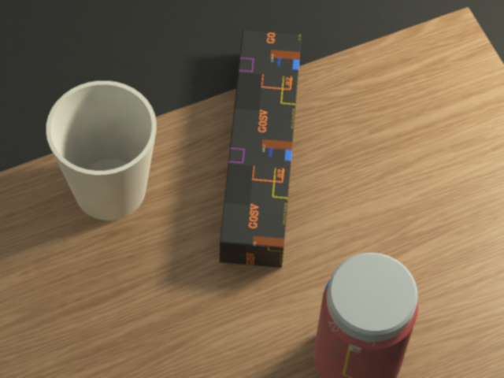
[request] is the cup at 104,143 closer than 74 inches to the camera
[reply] yep
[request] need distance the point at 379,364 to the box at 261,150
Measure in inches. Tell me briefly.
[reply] Around 7.8 inches, point to point.
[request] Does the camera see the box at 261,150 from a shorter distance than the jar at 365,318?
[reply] nope
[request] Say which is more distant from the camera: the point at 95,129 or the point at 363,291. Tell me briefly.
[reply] The point at 95,129 is more distant.
